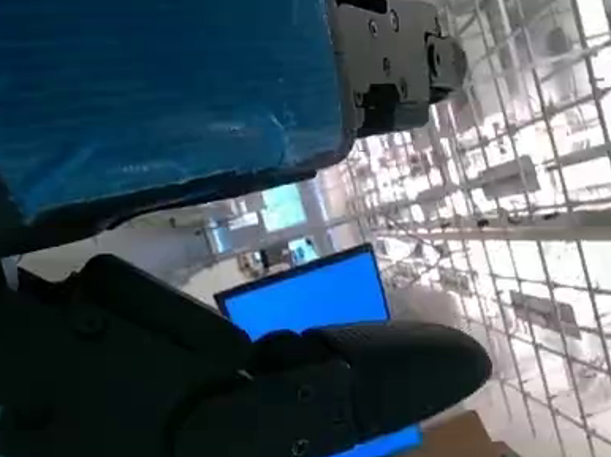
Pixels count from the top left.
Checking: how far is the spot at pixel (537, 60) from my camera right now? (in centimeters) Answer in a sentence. The spot at pixel (537, 60) appears at a camera distance of 413.5 centimeters.
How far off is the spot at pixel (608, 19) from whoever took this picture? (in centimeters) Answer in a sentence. The spot at pixel (608, 19) has a depth from the camera of 334.1 centimeters.
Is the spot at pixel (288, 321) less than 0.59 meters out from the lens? no
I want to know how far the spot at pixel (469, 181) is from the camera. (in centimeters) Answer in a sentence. From the lens, the spot at pixel (469, 181) is about 538.1 centimeters away.
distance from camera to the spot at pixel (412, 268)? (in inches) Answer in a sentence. The z-distance from the camera to the spot at pixel (412, 268) is 235.6 inches.
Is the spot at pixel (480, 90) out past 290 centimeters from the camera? yes
